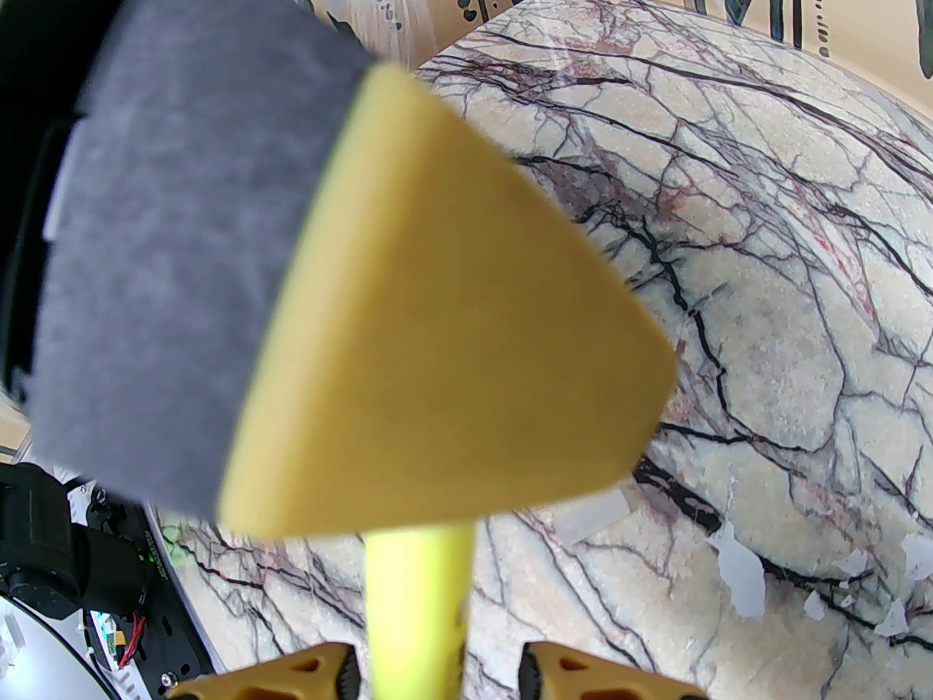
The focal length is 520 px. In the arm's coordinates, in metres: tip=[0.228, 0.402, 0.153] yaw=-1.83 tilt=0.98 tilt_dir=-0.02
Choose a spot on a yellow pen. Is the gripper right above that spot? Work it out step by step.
Yellow pen: pixel (418, 626)
Where the gripper would land: (453, 626)
Offset right in the image ≈ 0.002 m
Offset up in the image ≈ 0.001 m
Image right, in the arm's axes = (cos(yaw), sin(yaw)) = (cos(-1.83), sin(-1.83)) = (-0.256, -0.967)
Image up, in the arm's axes = (-sin(yaw), cos(yaw)) = (0.967, -0.256)
Move = offset right × image right + offset up × image up = 0.002 × (-0.256, -0.967) + 0.001 × (0.967, -0.256) = (0.000, -0.002) m
Target = tip + move = (0.228, 0.402) + (0.000, -0.002) = (0.228, 0.400) m
Distance to move = √(0.000² + (-0.002)²) = 0.002 m
Lined up (within 0.02 m)? 0.002 < 0.02, so yes
